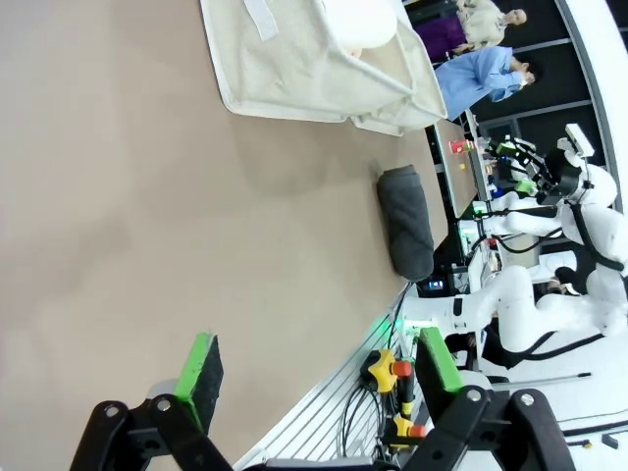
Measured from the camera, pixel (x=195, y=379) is 104 mm away.
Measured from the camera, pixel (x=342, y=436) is 675 mm away.
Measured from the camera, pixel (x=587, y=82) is 2921 mm away.
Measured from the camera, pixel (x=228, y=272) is 317 mm away.
